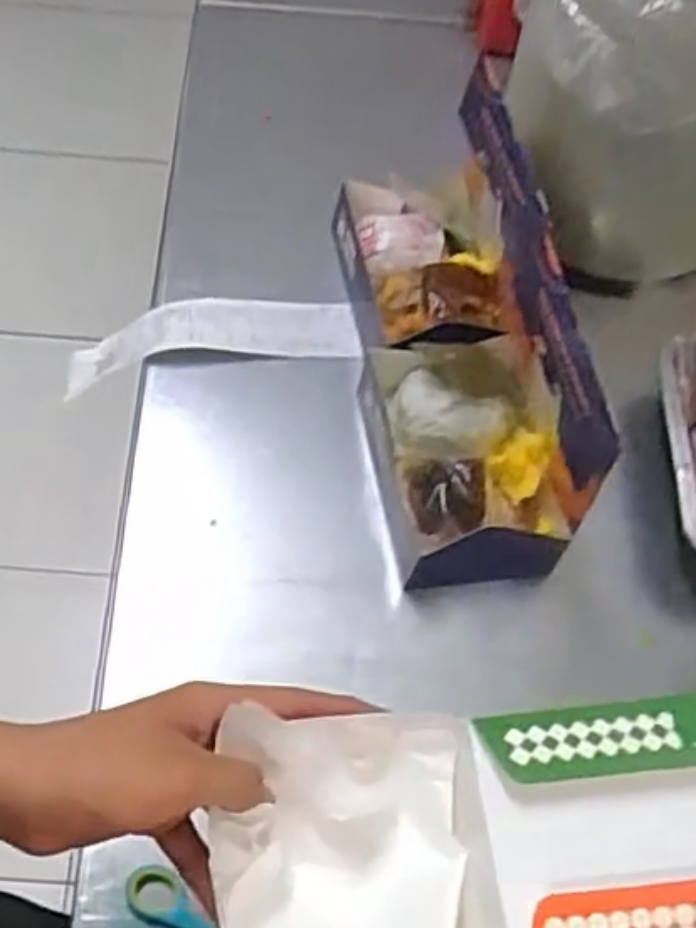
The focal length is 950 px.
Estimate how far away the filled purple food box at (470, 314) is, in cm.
68.7
